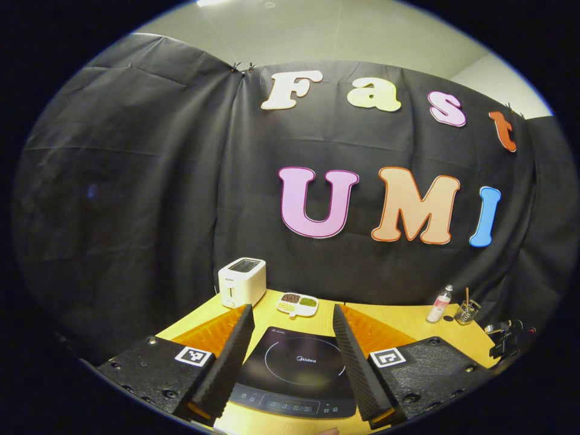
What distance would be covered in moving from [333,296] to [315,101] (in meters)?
0.924

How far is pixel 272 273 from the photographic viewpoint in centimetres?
79.3

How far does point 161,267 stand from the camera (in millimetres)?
589

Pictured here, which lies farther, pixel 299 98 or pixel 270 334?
pixel 299 98

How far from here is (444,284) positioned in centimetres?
58.0

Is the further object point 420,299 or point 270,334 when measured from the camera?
point 420,299

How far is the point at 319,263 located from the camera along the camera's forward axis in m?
0.724

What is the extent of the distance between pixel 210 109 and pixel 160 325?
3.565 ft

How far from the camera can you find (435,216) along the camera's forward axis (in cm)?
55.3

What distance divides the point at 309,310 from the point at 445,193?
0.700m

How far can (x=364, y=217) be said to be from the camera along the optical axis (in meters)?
0.652

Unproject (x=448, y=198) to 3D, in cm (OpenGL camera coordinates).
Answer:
(57.5, 8.3, -52.5)

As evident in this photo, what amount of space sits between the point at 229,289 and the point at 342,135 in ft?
2.429

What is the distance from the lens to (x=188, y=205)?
0.689 metres

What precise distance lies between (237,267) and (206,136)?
62.3 centimetres

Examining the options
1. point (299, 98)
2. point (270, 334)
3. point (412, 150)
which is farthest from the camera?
point (299, 98)

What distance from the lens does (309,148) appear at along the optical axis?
69.6cm

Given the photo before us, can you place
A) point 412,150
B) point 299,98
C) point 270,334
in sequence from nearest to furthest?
point 270,334 → point 412,150 → point 299,98

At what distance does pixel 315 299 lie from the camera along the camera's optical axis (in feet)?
2.307

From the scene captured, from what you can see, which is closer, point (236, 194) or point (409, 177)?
point (409, 177)

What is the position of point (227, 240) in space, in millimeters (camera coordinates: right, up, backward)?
(-283, -115, -835)

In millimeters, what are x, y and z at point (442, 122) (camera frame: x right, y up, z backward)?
(599, 434, -493)

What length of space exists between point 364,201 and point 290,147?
366 mm
